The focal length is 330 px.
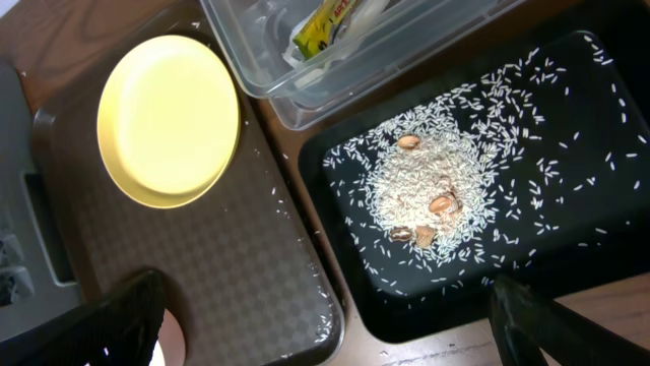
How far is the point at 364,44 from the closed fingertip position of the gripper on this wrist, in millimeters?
198

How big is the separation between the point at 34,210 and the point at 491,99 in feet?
1.692

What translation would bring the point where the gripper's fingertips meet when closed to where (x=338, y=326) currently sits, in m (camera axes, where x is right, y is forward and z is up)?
(0.016, 0.221, -0.104)

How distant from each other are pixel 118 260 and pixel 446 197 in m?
0.379

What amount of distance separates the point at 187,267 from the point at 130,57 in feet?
0.803

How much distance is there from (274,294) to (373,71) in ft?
0.781

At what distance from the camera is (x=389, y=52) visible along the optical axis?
0.282 m

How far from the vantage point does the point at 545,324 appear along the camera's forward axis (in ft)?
0.234

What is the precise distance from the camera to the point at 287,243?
33.2 centimetres

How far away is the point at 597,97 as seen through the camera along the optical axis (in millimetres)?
255

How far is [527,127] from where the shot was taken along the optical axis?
0.883ft

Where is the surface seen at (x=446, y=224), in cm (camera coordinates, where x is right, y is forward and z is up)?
(10.8, 28.6, -3.7)

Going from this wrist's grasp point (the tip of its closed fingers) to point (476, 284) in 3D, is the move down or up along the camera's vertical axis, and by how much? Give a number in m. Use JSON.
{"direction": "down", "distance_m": 0.053}

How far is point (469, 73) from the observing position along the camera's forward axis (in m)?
0.279

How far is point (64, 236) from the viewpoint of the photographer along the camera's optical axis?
0.407 metres

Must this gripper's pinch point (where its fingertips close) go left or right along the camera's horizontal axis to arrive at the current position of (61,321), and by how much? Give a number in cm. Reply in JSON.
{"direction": "left", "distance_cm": 5.4}

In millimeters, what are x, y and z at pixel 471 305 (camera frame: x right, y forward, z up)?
(126, 276, -104)

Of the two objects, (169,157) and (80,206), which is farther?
(80,206)

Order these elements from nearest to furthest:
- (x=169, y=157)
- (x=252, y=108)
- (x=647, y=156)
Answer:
1. (x=647, y=156)
2. (x=252, y=108)
3. (x=169, y=157)

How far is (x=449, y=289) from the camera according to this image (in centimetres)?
28.8

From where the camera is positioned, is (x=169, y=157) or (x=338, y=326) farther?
(x=169, y=157)

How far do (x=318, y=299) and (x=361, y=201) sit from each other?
106mm

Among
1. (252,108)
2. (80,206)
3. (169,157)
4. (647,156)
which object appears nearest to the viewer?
(647,156)

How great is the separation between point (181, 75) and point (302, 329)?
301 mm

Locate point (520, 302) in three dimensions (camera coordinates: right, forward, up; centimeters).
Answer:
(4.9, 8.0, -3.0)

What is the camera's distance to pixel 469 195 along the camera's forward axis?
0.921 feet
